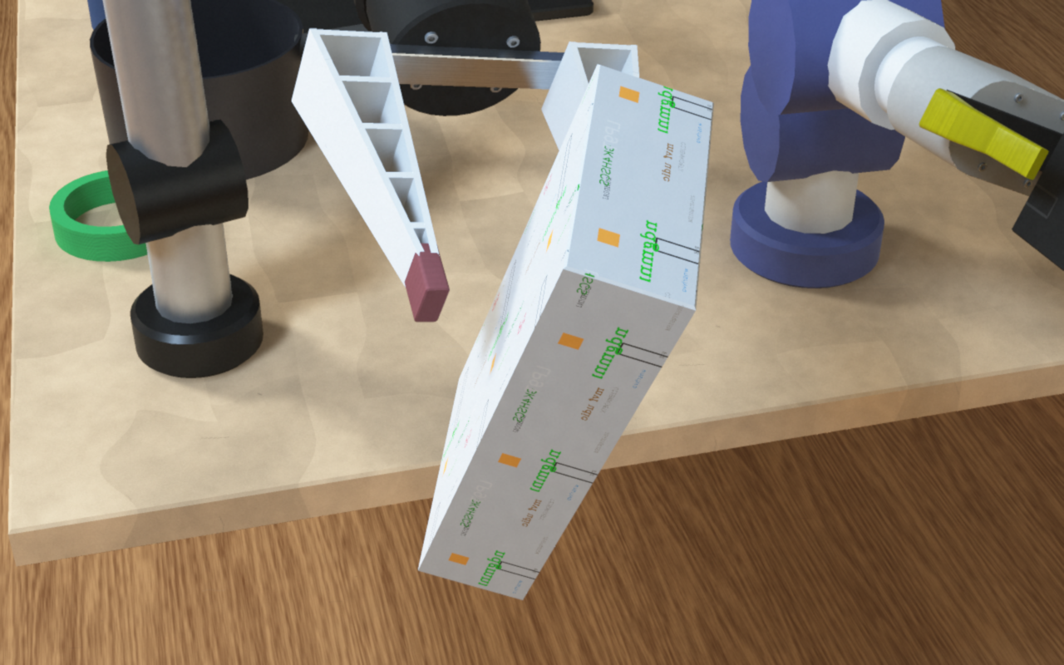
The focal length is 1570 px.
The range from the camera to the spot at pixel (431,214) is 122.3cm.
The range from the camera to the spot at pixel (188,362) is 103.6cm.
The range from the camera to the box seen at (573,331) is 46.3cm.
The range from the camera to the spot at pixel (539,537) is 54.5cm.
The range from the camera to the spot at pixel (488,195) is 124.6cm.
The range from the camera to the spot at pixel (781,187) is 113.0cm.
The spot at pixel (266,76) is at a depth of 122.6cm.
